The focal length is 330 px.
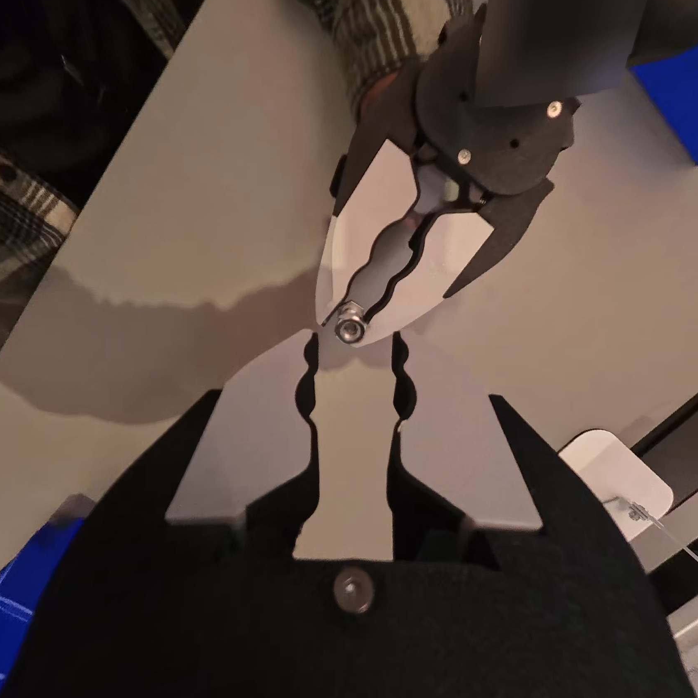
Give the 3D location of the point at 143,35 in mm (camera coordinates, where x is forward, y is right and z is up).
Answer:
(283, -166, 253)

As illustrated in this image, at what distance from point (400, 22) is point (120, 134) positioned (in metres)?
0.257

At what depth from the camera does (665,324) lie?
331mm

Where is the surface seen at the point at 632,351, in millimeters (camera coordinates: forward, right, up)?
(338, 294, -4)

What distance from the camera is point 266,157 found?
11.33 inches

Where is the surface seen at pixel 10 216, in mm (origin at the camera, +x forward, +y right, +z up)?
(261, -254, 99)

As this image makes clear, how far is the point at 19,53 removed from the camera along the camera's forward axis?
0.227 metres

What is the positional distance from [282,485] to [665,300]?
16.66 inches

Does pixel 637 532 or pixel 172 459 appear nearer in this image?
pixel 172 459

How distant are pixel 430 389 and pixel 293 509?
4.8 cm

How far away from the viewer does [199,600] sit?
4.7 cm

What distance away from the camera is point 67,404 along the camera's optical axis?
0.345 m

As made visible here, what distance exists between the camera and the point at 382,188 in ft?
0.520

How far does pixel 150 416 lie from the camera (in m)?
0.350

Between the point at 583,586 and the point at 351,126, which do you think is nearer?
the point at 583,586

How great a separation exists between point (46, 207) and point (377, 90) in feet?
0.907

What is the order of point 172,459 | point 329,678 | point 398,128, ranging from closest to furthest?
point 329,678, point 172,459, point 398,128

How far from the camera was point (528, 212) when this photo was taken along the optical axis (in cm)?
16.2

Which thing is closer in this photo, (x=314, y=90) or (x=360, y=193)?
(x=360, y=193)

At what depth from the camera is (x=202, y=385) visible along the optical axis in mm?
342

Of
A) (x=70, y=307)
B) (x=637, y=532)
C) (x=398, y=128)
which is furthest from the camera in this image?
(x=637, y=532)

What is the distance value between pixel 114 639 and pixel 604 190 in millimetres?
405

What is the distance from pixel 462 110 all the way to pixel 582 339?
283mm
